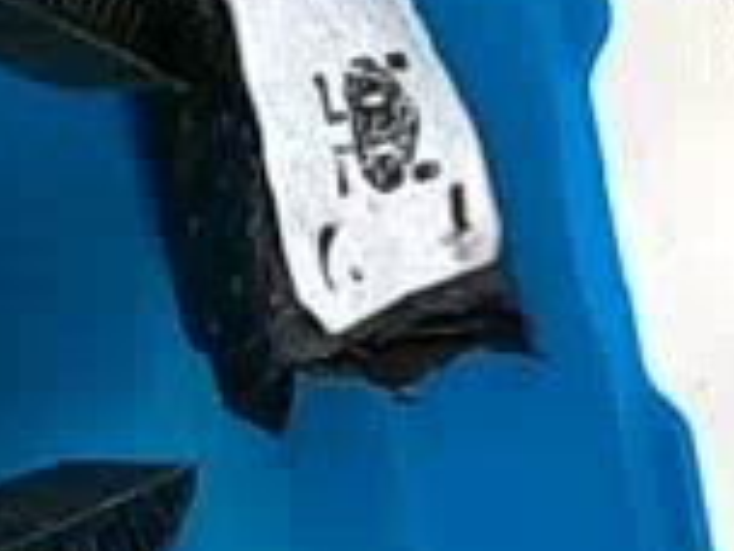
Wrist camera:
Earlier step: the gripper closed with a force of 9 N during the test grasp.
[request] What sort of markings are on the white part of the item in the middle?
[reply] It has a dark, patterned oval with several small dark marks around it.
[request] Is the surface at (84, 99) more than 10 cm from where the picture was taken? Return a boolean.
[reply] True
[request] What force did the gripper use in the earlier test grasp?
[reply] The gripper used a force of 9 N in the test grasp.
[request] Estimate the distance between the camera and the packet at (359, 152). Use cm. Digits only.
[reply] 21.1
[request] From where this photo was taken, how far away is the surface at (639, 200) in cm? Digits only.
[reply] 34.1
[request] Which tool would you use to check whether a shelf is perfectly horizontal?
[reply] A spirit level
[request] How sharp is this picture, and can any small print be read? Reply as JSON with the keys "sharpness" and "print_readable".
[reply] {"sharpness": "blurry", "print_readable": false}
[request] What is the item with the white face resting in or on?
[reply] It is on a smooth blue surface that looks like the inside of a tray or bin.
